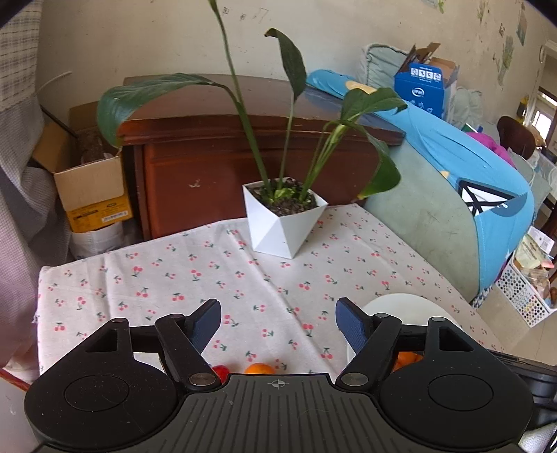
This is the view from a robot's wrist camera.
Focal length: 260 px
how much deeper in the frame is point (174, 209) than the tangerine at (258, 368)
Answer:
11.2 cm more distance.
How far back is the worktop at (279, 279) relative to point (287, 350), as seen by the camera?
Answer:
Around 7.6 cm deeper.
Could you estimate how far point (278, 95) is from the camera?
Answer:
Around 41.1 cm.
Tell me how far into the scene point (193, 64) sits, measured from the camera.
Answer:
I'd say 52.0 cm.
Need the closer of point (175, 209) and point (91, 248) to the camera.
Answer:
Point (175, 209) is in front.
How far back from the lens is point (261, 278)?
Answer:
Depth: 32.7 cm.
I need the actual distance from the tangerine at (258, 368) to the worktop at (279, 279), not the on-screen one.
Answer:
Best guess: 13.7 cm.
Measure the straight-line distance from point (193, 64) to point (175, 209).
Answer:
45.3 cm
